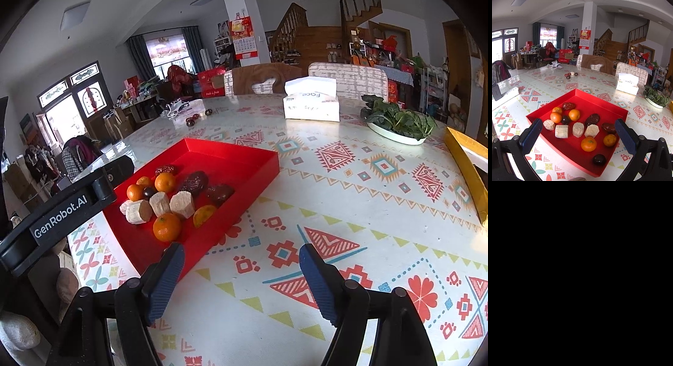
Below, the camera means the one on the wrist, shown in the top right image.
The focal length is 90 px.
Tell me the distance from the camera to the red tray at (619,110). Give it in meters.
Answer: 0.28
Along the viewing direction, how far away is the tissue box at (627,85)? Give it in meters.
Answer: 0.44
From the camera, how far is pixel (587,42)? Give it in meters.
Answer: 2.39
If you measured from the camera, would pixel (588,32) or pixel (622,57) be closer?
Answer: pixel (588,32)
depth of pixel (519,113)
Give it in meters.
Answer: 0.24
